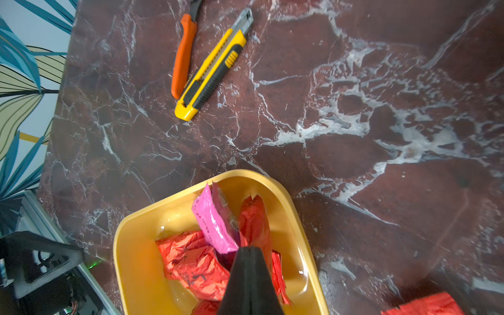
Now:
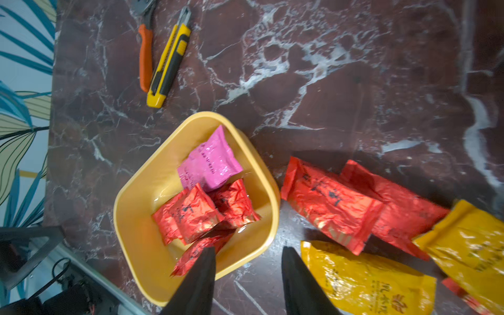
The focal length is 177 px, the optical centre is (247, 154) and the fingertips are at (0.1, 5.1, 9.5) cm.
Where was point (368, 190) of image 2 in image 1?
out of view
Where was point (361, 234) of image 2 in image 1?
out of view
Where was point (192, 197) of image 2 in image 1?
[207, 262]
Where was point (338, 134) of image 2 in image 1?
[415, 239]
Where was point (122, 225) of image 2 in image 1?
[121, 253]
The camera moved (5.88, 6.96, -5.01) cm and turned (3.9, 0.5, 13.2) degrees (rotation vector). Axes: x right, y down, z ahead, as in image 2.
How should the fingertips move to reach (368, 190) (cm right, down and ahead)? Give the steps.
In image 1: out of view, so can't triangulate
Estimated depth ≈ 18.1 cm
Right of the camera ≈ 12.4 cm
Down from the camera ≈ 3.4 cm
From the fingertips = (right, down, depth) - fingertips = (12.4, 3.4, 18.1) - (0.1, 5.1, 9.5) = (12.3, -1.7, 8.6) cm
Would closing now pinch that exact spot? no
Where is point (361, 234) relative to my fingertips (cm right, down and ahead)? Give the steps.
In image 1: out of view, so can't triangulate
Estimated depth ≈ 16.6 cm
Right of the camera ≈ 10.7 cm
Down from the camera ≈ 7.0 cm
From the fingertips = (right, down, depth) - fingertips = (10.7, 7.0, 16.6) - (0.1, 5.1, 9.5) = (10.6, 1.9, 7.1) cm
Would closing now pinch that exact spot? no
